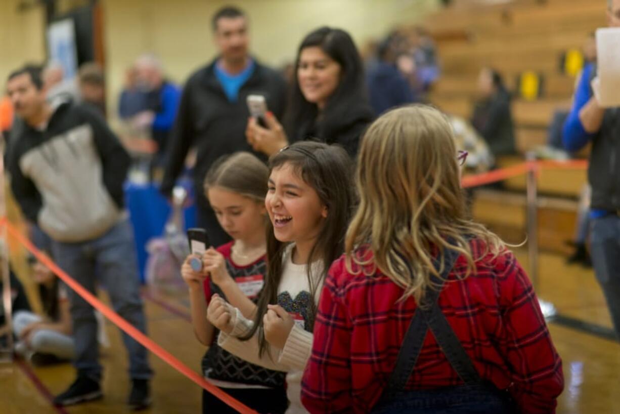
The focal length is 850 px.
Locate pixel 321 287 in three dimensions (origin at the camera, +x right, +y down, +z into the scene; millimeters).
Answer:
(32, 216, 2297)

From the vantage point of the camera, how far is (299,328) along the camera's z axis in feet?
7.13

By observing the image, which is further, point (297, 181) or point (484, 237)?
point (297, 181)

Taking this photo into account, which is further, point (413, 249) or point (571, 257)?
point (571, 257)

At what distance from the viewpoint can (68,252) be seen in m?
4.23

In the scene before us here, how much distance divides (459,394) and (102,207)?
2.76m

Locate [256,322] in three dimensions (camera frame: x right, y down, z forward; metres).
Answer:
(-0.15, 0.32, 2.37)

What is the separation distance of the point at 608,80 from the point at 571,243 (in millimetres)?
5083

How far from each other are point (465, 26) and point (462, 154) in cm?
1268

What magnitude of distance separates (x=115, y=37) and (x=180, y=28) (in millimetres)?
1440

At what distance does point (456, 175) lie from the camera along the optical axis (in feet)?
6.05

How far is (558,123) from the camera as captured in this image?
8383 millimetres

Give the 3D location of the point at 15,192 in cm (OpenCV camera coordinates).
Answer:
(-151, -7, 437)

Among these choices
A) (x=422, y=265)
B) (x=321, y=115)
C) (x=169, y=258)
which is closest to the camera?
(x=422, y=265)

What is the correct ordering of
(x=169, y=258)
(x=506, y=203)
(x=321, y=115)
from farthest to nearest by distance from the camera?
1. (x=506, y=203)
2. (x=169, y=258)
3. (x=321, y=115)

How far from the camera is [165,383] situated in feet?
14.4

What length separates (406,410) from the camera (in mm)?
1827

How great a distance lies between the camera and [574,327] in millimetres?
5352

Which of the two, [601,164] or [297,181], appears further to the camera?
[601,164]

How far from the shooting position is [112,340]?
548cm

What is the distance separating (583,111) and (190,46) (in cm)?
1577

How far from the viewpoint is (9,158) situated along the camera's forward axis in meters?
4.30

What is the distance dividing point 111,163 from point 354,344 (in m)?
2.73
